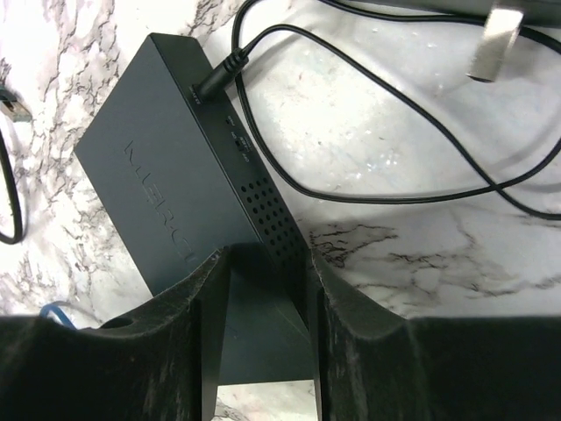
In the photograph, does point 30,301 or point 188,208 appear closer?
point 188,208

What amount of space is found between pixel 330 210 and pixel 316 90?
48 mm

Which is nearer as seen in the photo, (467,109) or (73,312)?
(467,109)

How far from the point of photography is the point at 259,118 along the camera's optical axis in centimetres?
15.0

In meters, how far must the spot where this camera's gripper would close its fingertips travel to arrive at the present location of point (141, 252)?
0.08

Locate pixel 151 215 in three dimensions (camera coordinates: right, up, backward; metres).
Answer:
(-0.066, -0.001, -0.171)

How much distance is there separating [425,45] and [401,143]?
3.1 centimetres

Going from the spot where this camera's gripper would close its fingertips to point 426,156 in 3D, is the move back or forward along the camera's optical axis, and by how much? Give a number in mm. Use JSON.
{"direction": "back", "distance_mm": 32}

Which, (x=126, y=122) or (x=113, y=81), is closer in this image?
(x=126, y=122)

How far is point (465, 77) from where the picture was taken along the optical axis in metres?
0.10

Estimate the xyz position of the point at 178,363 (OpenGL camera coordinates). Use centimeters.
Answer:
(-2.1, -3.1, -6.9)

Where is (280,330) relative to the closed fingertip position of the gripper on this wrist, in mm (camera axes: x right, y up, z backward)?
(5, -31, 0)

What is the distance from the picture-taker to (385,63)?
115mm

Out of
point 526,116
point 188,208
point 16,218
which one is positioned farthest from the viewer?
point 16,218

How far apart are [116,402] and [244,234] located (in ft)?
0.30

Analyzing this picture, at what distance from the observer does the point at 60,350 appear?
0.128 ft

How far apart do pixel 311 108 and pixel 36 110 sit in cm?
24.1

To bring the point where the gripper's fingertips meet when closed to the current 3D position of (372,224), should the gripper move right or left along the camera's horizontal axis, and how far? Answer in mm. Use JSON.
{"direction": "right", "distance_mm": 41}

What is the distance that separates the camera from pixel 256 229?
0.14m

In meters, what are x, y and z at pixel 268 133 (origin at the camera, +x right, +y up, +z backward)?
(-0.006, 0.034, -0.150)

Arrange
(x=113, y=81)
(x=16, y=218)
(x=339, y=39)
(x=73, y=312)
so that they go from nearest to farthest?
(x=339, y=39)
(x=113, y=81)
(x=16, y=218)
(x=73, y=312)

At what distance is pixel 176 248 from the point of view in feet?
0.56

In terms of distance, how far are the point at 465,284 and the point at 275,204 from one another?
80mm

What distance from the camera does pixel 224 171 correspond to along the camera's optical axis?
0.449ft

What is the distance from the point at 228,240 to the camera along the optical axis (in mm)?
148

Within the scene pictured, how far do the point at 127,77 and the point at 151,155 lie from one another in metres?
0.03

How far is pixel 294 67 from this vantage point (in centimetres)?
13.3
